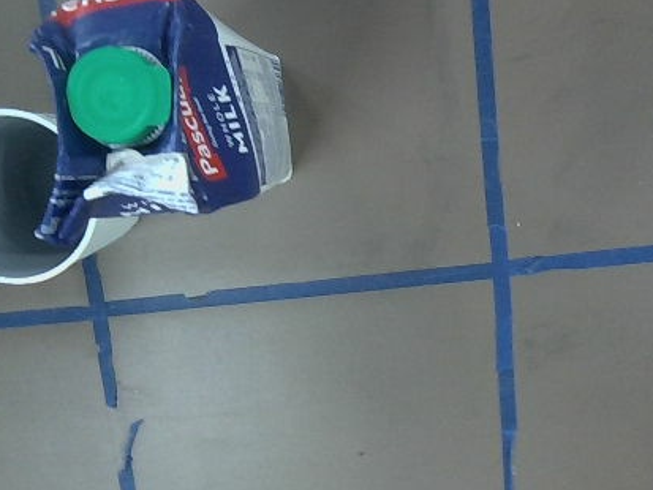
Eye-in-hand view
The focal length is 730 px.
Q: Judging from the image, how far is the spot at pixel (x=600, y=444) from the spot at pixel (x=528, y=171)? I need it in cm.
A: 17.4 cm.
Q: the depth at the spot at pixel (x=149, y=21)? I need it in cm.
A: 24.7 cm.
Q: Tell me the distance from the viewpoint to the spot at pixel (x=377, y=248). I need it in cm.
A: 43.1 cm.
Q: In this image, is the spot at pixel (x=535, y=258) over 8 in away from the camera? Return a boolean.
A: True
